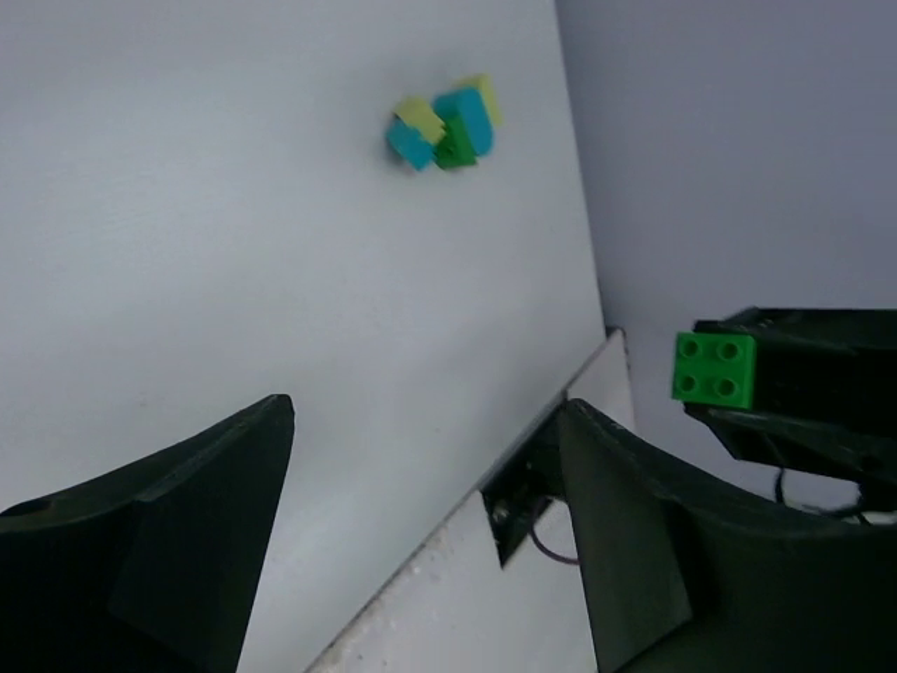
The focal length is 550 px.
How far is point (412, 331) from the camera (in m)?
0.50
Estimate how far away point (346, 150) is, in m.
0.42
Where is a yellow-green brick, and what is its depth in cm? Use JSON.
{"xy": [415, 111], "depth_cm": 44.4}
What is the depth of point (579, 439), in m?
0.12
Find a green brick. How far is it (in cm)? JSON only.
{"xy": [715, 363], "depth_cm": 23.9}
